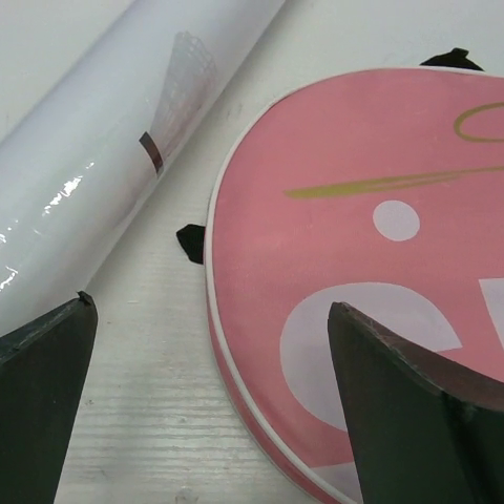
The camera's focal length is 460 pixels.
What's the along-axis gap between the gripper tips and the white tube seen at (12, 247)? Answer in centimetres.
2.6 cm

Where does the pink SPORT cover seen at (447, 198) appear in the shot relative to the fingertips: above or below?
above

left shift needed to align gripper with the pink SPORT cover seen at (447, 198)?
nope

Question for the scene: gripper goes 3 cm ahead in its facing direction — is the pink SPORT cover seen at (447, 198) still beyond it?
yep

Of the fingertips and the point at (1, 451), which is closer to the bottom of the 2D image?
the point at (1, 451)

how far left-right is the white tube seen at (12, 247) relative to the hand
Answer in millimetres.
left by 74 mm

